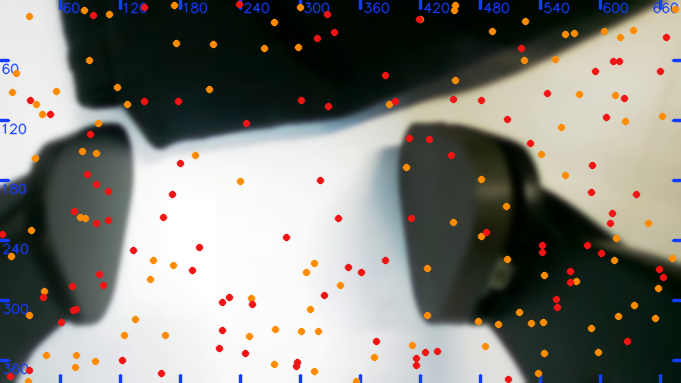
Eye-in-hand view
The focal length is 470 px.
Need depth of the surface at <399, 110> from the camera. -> The surface at <399, 110> lies at roughly 13.5 cm from the camera.
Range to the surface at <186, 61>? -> The photo places the surface at <186, 61> at a depth of 11.7 cm.
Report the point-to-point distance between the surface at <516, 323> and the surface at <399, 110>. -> The Euclidean distance from the surface at <516, 323> to the surface at <399, 110> measures 6.8 cm.
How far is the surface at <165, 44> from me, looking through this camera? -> Measured from the camera, the surface at <165, 44> is 11.8 cm away.
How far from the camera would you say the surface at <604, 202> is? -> From the lens, the surface at <604, 202> is about 13.7 cm away.
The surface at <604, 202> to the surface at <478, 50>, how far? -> The distance of the surface at <604, 202> from the surface at <478, 50> is about 5.4 cm.
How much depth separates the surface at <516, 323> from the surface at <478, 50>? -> Seen from the camera, the surface at <478, 50> lies further off than the surface at <516, 323> by about 4.8 cm.
